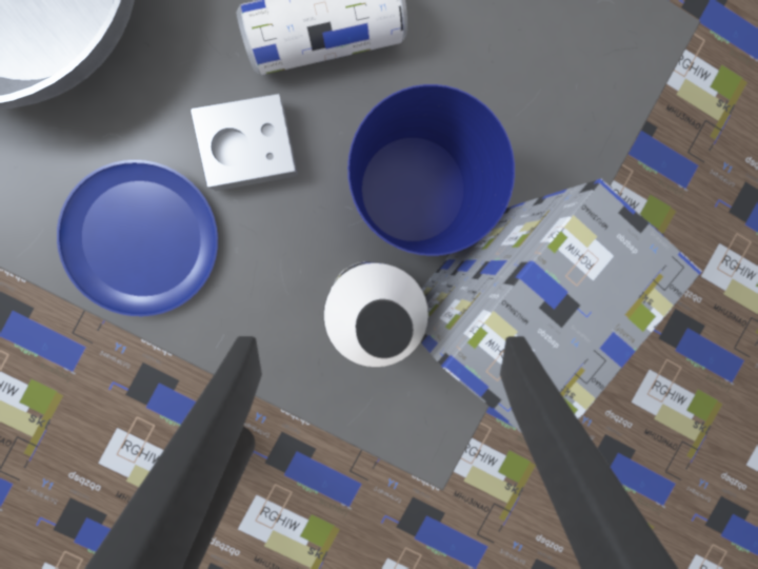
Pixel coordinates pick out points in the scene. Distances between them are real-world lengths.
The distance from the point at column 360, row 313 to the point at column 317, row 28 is 25.8 cm.
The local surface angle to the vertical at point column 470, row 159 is 10°.
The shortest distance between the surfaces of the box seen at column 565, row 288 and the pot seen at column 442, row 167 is 0.5 cm.
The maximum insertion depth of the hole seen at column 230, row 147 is 1.3 cm.
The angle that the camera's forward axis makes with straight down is 5°.
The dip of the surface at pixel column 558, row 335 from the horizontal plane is 0°.
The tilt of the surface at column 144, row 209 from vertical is 90°.
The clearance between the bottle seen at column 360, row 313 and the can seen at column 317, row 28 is 17.6 cm.
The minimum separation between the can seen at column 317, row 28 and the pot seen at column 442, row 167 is 7.1 cm.
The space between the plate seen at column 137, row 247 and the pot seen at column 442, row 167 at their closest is 12.9 cm.
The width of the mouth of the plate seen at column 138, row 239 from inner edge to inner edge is 13.3 cm.
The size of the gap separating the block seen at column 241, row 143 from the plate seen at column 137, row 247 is 1.0 cm.
